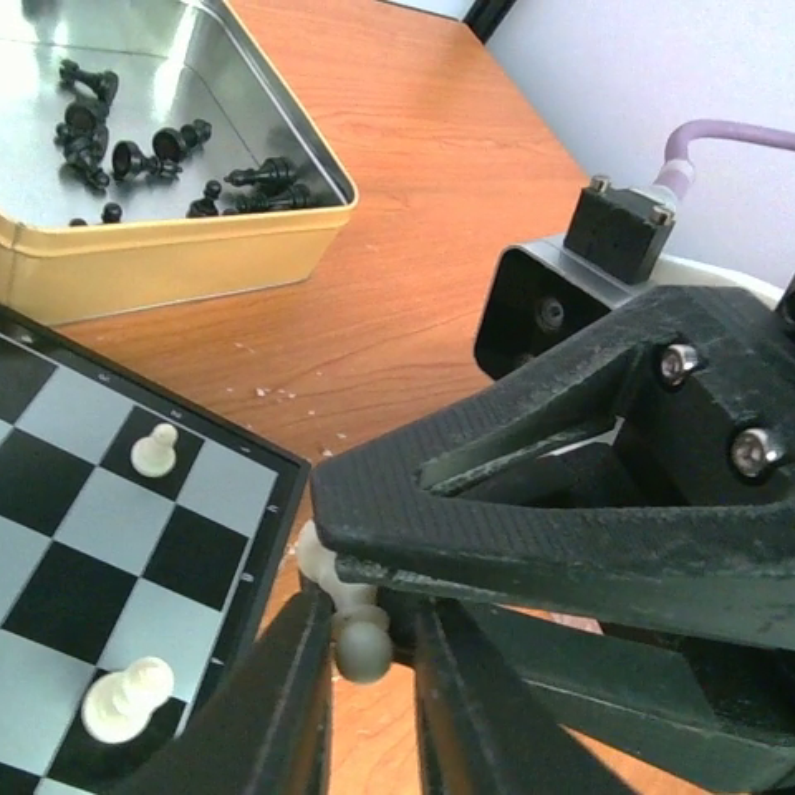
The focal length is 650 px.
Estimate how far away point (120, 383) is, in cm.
25.9
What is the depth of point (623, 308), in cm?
11.5
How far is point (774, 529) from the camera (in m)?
0.079
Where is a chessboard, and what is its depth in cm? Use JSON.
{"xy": [15, 563], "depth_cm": 20.6}
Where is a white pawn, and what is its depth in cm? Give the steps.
Pixel: (156, 451)
Opposite edges: (133, 447), (174, 451)
Apparent size = sqrt((174 - 133)^2 + (451 - 447)^2) = 41 px
Physical size: about 1.5 cm
Depth = focal length * physical size / apparent size = 650 * 1.5 / 41 = 23.8 cm
